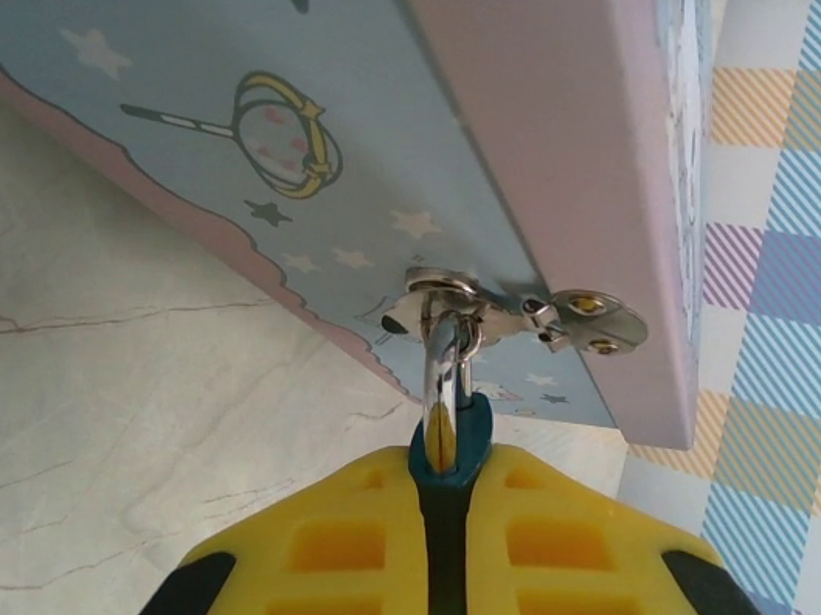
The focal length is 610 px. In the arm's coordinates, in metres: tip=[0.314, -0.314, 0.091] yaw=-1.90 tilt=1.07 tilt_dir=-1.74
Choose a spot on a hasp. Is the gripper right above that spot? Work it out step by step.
Hasp: pixel (553, 316)
Going straight down, the gripper lands at: (147, 377)
Error right in the picture ≈ 0.010 m
Error up in the picture ≈ 0.026 m
Picture right, in the arm's axes = (cos(yaw), sin(yaw)) = (cos(-1.90), sin(-1.90)) = (-0.323, -0.946)
Picture up, in the arm's axes = (-sin(yaw), cos(yaw)) = (0.946, -0.323)
Move = error right × picture right + error up × picture up = 0.010 × (-0.323, -0.946) + 0.026 × (0.946, -0.323) = (0.021, -0.018) m
Goal = tip + move = (0.314, -0.314) + (0.021, -0.018) = (0.335, -0.332) m
Length of the move = √(0.021² + (-0.018)²) = 0.028 m
Lined up (within 0.02 m)? 0.028 ≥ 0.02, so no
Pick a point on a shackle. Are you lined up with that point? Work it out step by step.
Shackle: pixel (441, 354)
Going straight down, the gripper lands at: (147, 377)
Error right in the picture ≈ -0.003 m
Error up in the picture ≈ 0.023 m
Picture right, in the arm's axes = (cos(yaw), sin(yaw)) = (cos(-1.90), sin(-1.90)) = (-0.323, -0.946)
Picture up, in the arm's axes = (-sin(yaw), cos(yaw)) = (0.946, -0.323)
Move = error right × picture right + error up × picture up = -0.003 × (-0.323, -0.946) + 0.023 × (0.946, -0.323) = (0.023, -0.005) m
Goal = tip + move = (0.314, -0.314) + (0.023, -0.005) = (0.337, -0.319) m
Length of the move = √(0.023² + (-0.005)²) = 0.024 m
Lined up (within 0.02 m)? 0.024 ≥ 0.02, so no
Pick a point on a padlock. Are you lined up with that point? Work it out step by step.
Padlock: pixel (452, 424)
Going straight down, the gripper lands at: (147, 377)
Error right in the picture ≈ -0.006 m, after correcting for the viewing angle (in raw pixels, the point is right of the landing spot)
Error up in the picture ≈ 0.016 m, after correcting for the viewing angle (in raw pixels, the point is below the landing spot)
Picture right, in the arm's axes = (cos(yaw), sin(yaw)) = (cos(-1.90), sin(-1.90)) = (-0.323, -0.946)
Picture up, in the arm's axes = (-sin(yaw), cos(yaw)) = (0.946, -0.323)
Move = error right × picture right + error up × picture up = -0.006 × (-0.323, -0.946) + 0.016 × (0.946, -0.323) = (0.017, 0.001) m
Goal = tip + move = (0.314, -0.314) + (0.017, 0.001) = (0.331, -0.313) m
Length of the move = √(0.017² + 0.001²) = 0.017 m
Lined up (within 0.02 m)? 0.017 < 0.02, so yes
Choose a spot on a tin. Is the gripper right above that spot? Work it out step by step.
Tin: pixel (233, 52)
Going straight down, the gripper lands at: (147, 377)
Error right in the picture ≈ -0.025 m, after correcting for the viewing angle (in raw pixels, the point is right of the landing spot)
Error up in the picture ≈ 0.062 m
Picture right, in the arm's axes = (cos(yaw), sin(yaw)) = (cos(-1.90), sin(-1.90)) = (-0.323, -0.946)
Picture up, in the arm's axes = (-sin(yaw), cos(yaw)) = (0.946, -0.323)
Move = error right × picture right + error up × picture up = -0.025 × (-0.323, -0.946) + 0.062 × (0.946, -0.323) = (0.067, 0.004) m
Goal = tip + move = (0.314, -0.314) + (0.067, 0.004) = (0.381, -0.310) m
Length of the move = √(0.067² + 0.004²) = 0.067 m
Lined up (within 0.02 m)? 0.067 ≥ 0.02, so no
